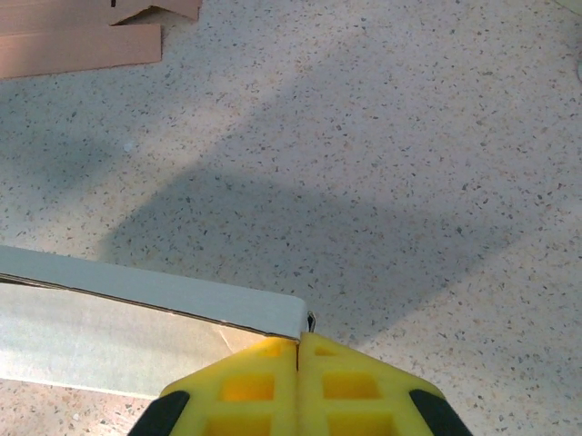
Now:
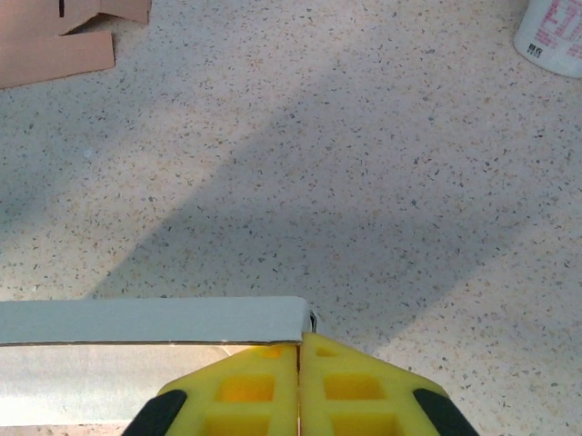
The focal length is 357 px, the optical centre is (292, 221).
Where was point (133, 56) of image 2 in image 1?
[180, 52]
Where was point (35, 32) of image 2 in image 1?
[86, 20]
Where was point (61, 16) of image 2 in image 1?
[112, 6]
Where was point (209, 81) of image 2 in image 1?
[256, 84]
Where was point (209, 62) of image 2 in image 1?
[257, 64]
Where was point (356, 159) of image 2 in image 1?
[402, 179]
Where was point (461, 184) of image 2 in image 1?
[510, 216]
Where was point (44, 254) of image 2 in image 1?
[77, 245]
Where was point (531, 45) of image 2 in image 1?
out of view
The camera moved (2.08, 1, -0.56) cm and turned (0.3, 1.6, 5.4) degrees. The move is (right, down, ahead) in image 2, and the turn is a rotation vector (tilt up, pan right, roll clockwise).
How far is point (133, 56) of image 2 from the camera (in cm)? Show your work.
In image 1: (180, 52)
Lens distortion: small
Corrected for the turn = (180, 52) rotated by (-0.3, -1.6, -5.4) degrees = (154, 64)
Disparity in x = 154 - 133 = 21 px
Pixels from centre = 154 - 292 = -138 px
Depth = (focal length * move right - pixels from centre * move ahead) / disparity = (357 * 2.08 - (-138) * (-0.56)) / 21 = (742.56 - 77.28) / 21 = 665.28 / 21 = 31.7 cm
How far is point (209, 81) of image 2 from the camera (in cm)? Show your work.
In image 1: (256, 84)
Lens distortion: small
Corrected for the turn = (256, 84) rotated by (-0.3, -1.6, -5.4) degrees = (233, 90)
Disparity in x = 233 - 209 = 24 px
Pixels from centre = 233 - 292 = -59 px
Depth = (focal length * move right - pixels from centre * move ahead) / disparity = (357 * 2.08 - (-59) * (-0.56)) / 24 = (742.56 - 33.04) / 24 = 709.52 / 24 = 29.6 cm
